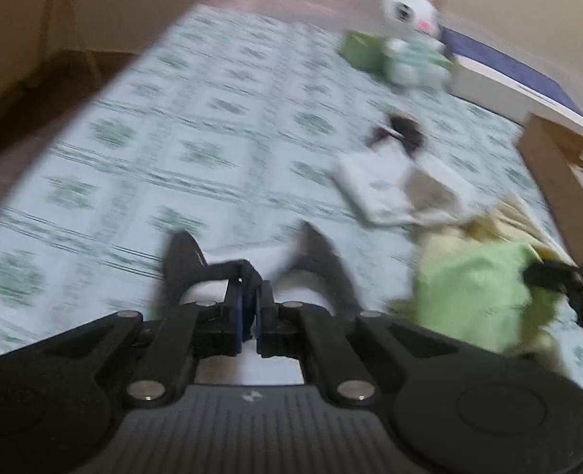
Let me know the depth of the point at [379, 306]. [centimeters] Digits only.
25.8
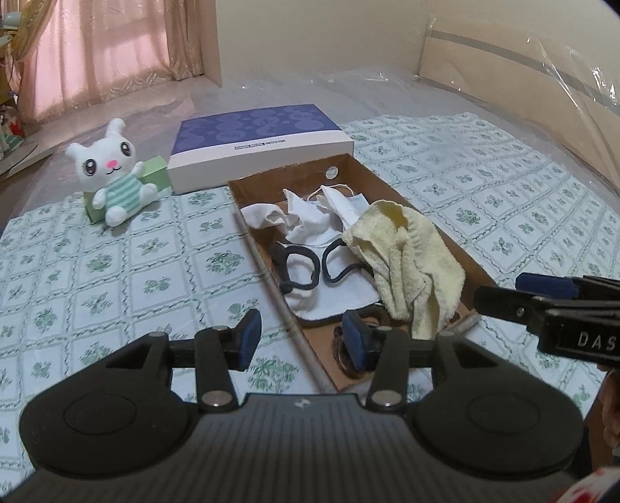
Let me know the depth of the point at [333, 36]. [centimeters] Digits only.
118.0
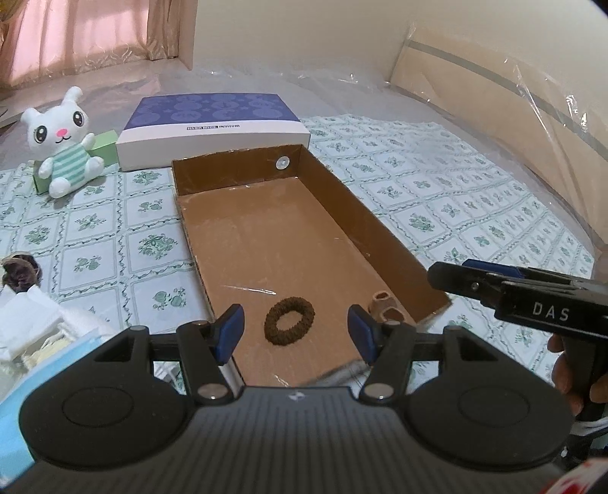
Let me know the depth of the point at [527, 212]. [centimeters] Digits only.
61.1
